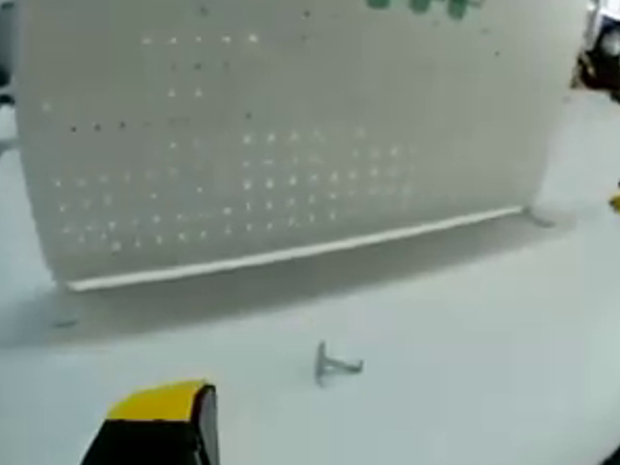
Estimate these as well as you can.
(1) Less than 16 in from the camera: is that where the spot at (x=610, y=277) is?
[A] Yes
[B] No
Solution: B
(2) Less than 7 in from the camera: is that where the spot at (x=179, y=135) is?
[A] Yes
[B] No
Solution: B
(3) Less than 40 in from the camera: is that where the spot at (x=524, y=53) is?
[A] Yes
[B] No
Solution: A
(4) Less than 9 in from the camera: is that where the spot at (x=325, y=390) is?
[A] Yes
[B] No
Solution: B
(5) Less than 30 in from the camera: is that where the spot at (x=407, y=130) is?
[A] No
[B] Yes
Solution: B
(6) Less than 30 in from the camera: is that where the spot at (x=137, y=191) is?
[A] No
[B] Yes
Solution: B
